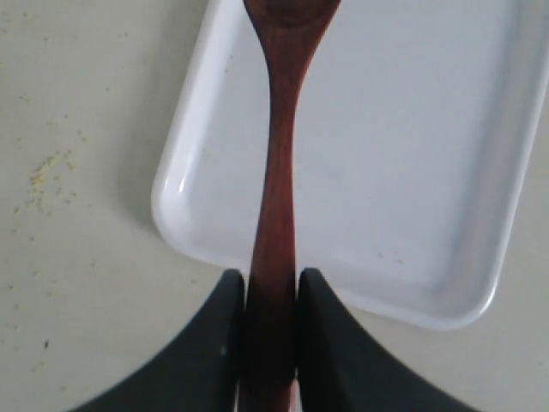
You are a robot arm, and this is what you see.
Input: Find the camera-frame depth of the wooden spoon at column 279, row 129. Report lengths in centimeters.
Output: 11.0 cm
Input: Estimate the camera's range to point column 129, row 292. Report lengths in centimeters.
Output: 23.6 cm
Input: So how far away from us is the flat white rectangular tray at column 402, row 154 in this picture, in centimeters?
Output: 24.7 cm
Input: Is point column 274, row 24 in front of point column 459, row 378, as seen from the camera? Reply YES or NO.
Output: YES
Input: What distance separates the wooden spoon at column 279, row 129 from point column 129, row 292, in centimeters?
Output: 16.7 cm
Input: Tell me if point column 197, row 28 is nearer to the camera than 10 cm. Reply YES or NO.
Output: NO
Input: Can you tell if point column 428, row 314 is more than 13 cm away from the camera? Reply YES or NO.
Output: YES
